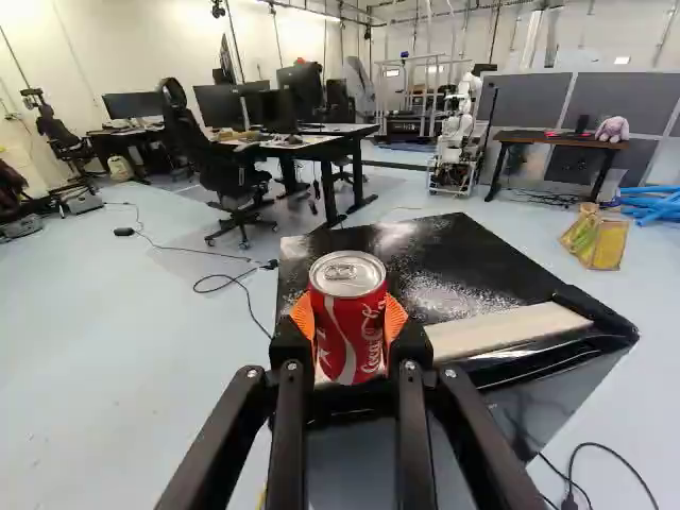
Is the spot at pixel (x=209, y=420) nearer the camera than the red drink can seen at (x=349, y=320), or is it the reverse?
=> The spot at pixel (x=209, y=420)
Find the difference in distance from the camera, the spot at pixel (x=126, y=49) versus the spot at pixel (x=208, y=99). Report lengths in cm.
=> Roughly 161 centimeters
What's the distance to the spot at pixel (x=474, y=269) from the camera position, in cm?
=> Roughly 46 centimeters
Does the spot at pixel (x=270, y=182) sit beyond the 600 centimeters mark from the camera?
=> No
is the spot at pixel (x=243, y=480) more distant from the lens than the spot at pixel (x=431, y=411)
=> Yes
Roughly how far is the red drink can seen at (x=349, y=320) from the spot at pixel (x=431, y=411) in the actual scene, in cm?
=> Roughly 8 centimeters
